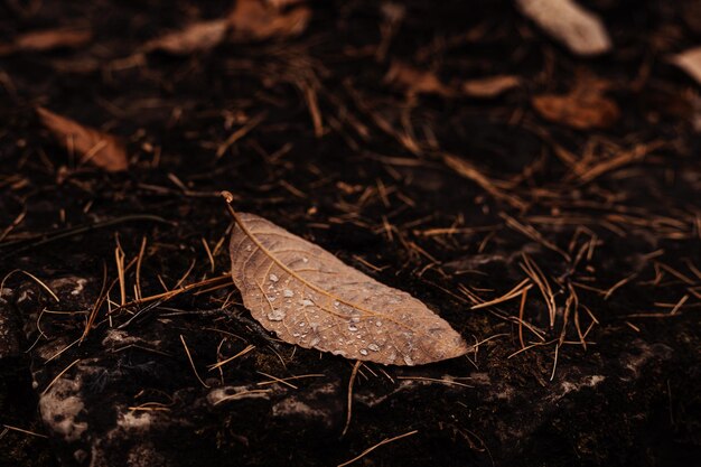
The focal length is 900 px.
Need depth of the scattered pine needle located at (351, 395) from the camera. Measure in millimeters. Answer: 284 mm
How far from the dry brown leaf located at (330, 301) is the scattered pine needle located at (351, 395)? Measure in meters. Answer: 0.034 m
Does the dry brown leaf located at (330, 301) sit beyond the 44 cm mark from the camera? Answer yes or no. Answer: no
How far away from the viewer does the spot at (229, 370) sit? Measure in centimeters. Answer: 28.8 cm
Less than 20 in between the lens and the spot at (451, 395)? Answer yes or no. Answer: yes
